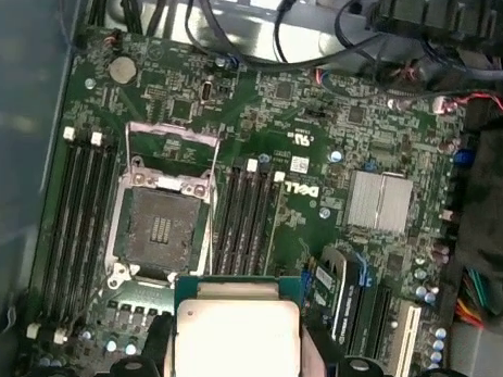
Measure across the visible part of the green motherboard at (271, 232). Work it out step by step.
Real size ≈ 31.0 cm
Opposite edges: (47, 194), (445, 262)
Apparent size = √((445 − 47)² + (262 − 194)²) = 404 px
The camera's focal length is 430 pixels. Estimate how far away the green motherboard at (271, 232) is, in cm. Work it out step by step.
Depth = focal length × real size ÷ apparent size = 430 × 31.0 ÷ 404 = 33.0 cm
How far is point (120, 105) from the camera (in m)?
0.331
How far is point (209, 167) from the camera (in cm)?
33.2
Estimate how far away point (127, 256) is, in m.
0.328
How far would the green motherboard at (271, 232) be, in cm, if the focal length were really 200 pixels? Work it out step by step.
Depth = focal length × real size ÷ apparent size = 200 × 31.0 ÷ 404 = 15.3 cm
